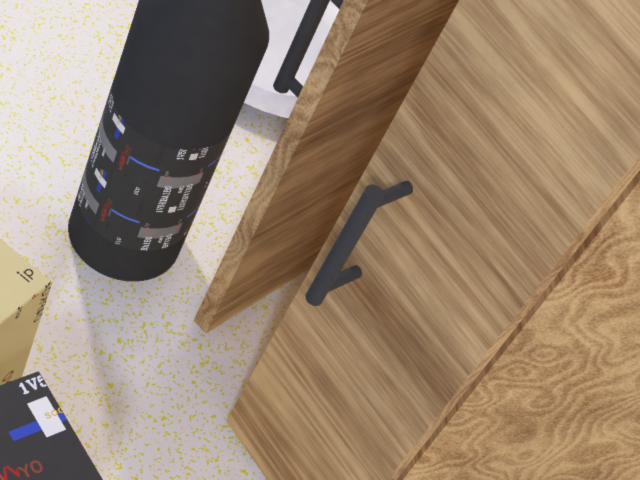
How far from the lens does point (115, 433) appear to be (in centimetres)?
96.8

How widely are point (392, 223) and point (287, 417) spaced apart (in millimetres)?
207

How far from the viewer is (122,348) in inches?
39.84

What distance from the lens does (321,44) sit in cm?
127.5

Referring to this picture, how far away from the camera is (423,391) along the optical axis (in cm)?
81.4

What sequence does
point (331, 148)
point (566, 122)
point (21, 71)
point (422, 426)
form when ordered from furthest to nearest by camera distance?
point (21, 71), point (331, 148), point (422, 426), point (566, 122)

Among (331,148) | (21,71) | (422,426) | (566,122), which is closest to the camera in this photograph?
(566,122)

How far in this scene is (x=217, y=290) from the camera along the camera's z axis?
1.006 metres

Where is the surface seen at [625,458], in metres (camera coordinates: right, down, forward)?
(0.192, 0.137, 0.878)

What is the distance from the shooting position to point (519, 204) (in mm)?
704

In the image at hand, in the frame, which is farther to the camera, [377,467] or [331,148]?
[331,148]

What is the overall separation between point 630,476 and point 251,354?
0.298 metres

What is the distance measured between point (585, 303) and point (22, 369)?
1.178ft

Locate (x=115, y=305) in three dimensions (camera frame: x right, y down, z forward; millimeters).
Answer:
(-151, 48, 1032)

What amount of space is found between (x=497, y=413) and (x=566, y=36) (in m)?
0.264

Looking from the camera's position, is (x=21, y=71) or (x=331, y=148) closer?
(x=331, y=148)

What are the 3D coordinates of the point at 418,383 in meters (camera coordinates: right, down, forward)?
(0.057, 0.084, 0.815)

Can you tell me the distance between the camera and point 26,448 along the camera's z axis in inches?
28.17

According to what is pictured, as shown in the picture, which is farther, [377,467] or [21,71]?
[21,71]

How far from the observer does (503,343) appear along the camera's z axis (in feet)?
2.529

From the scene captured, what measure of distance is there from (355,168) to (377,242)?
0.206 m

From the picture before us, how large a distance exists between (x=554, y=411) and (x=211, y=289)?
0.293 metres

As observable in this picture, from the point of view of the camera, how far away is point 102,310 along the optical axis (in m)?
1.026
